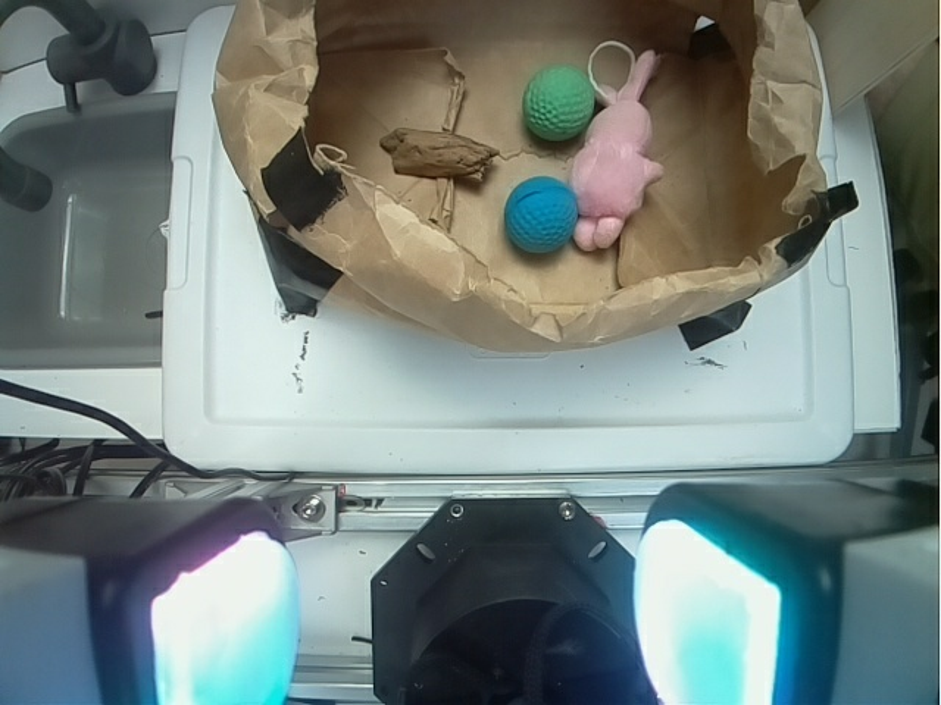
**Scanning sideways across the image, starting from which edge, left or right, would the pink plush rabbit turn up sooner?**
right

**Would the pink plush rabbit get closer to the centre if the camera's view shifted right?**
yes

